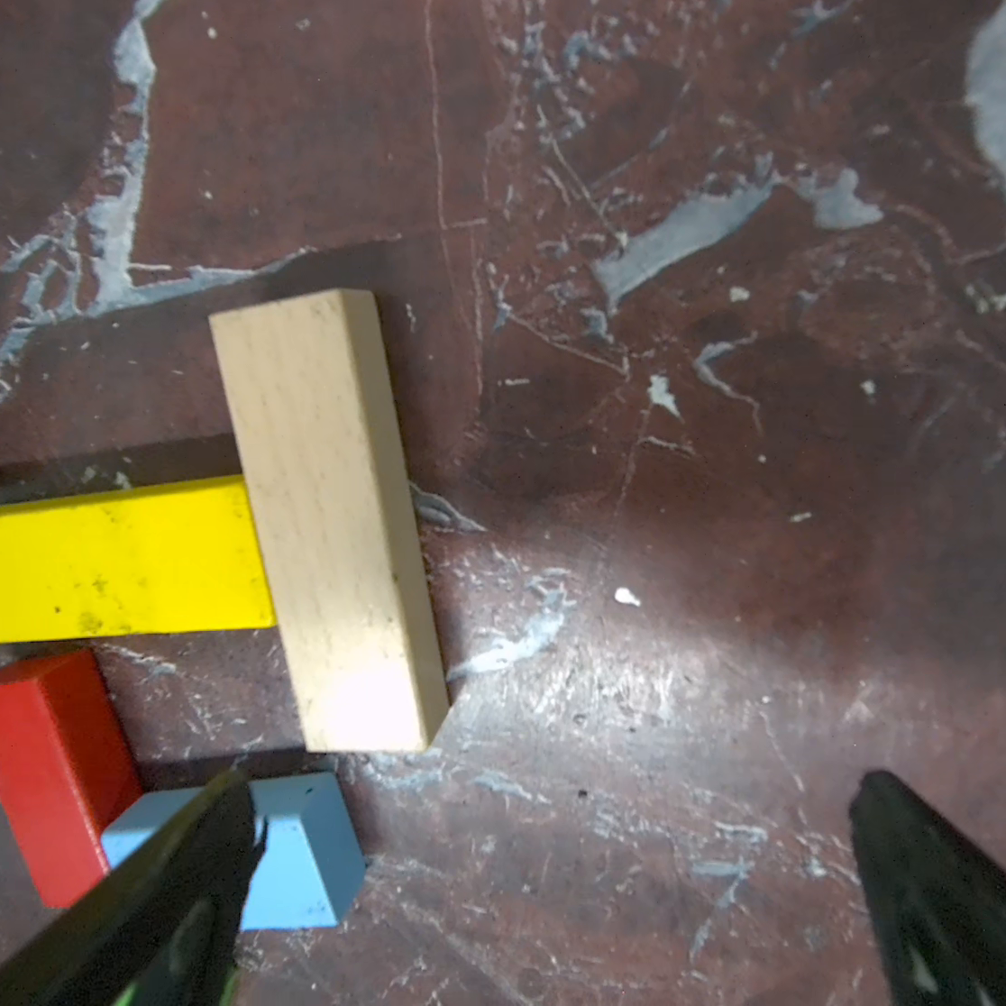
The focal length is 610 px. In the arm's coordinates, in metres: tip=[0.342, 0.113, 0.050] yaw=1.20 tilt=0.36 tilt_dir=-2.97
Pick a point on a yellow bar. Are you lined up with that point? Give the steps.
Yellow bar: pixel (140, 561)
Going straight down, the gripper lands at: (588, 674)
Error right in the picture ≈ -0.099 m
Error up in the picture ≈ 0.022 m
Picture right, in the arm's axes = (cos(yaw), sin(yaw)) = (cos(1.20), sin(1.20)) = (0.362, 0.932)
Picture up, in the arm's axes = (-sin(yaw), cos(yaw)) = (-0.932, 0.362)
Move = error right · picture right + error up · picture up = -0.099 · (0.362, 0.932) + 0.022 · (-0.932, 0.362) = (-0.056, -0.084) m
New position = tip + move = (0.342, 0.113) + (-0.056, -0.084) = (0.286, 0.029) m
Length of the move = √((-0.056)² + (-0.084)²) = 0.101 m
Lined up (within 0.02 m)? 0.101 ≥ 0.02, so no
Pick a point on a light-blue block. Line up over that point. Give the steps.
Light-blue block: pixel (308, 876)
Going straight down, the gripper lands at: (588, 674)
Error right in the picture ≈ -0.063 m
Error up in the picture ≈ -0.048 m
Picture right, in the arm's axes = (cos(yaw), sin(yaw)) = (cos(1.20), sin(1.20)) = (0.362, 0.932)
Picture up, in the arm's axes = (-sin(yaw), cos(yaw)) = (-0.932, 0.362)
Move = error right · picture right + error up · picture up = -0.063 · (0.362, 0.932) + (-0.048) · (-0.932, 0.362) = (0.022, -0.076) m
New position = tip + move = (0.342, 0.113) + (0.022, -0.076) = (0.364, 0.037) m
Length of the move = √(0.022² + (-0.076)²) = 0.079 m
Lined up before moving (within 0.02 m)? 0.079 ≥ 0.02, so no
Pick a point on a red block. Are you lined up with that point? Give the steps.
Red block: pixel (38, 710)
Going straight down, the gripper lands at: (588, 674)
Error right in the picture ≈ -0.135 m
Error up in the picture ≈ -0.017 m
Picture right, in the arm's axes = (cos(yaw), sin(yaw)) = (cos(1.20), sin(1.20)) = (0.362, 0.932)
Picture up, in the arm's axes = (-sin(yaw), cos(yaw)) = (-0.932, 0.362)
Move = error right · picture right + error up · picture up = -0.135 · (0.362, 0.932) + (-0.017) · (-0.932, 0.362) = (-0.033, -0.132) m
New position = tip + move = (0.342, 0.113) + (-0.033, -0.132) = (0.309, -0.019) m
Length of the move = √((-0.033)² + (-0.132)²) = 0.136 m
Lined up (within 0.02 m)? 0.136 ≥ 0.02, so no
